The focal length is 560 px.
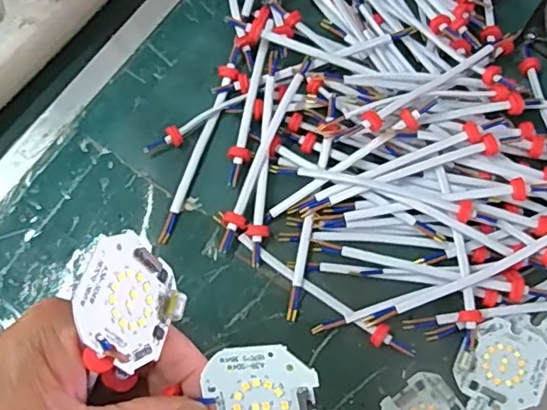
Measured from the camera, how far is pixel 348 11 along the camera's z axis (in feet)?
1.265

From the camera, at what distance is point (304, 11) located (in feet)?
1.294

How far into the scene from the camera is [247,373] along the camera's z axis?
0.218m

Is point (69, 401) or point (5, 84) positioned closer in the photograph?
point (69, 401)

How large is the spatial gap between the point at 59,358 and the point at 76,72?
23.8 cm

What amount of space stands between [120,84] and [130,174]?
67mm

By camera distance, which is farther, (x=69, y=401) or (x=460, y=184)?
(x=460, y=184)

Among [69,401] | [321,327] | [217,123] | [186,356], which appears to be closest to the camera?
[69,401]

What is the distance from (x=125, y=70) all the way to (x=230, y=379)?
24.2cm

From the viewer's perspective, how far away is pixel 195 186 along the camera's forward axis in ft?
1.158

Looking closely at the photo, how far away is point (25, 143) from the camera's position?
367 millimetres

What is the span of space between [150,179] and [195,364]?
15.9 centimetres

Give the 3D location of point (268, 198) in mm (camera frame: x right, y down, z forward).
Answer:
(-2, -4, 343)

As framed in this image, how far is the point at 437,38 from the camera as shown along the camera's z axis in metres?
0.369

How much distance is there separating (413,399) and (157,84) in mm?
256

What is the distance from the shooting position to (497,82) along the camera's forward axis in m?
0.341

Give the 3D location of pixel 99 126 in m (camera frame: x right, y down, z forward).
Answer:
(-0.112, -0.051, 0.371)

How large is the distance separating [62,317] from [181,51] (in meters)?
0.227

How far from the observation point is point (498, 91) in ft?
1.122

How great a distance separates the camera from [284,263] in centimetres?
33.5

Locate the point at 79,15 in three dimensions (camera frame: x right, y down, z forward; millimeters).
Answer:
(-131, -130, 389)

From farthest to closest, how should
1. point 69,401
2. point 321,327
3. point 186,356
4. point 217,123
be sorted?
1. point 217,123
2. point 321,327
3. point 186,356
4. point 69,401

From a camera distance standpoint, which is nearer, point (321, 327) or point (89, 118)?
point (321, 327)
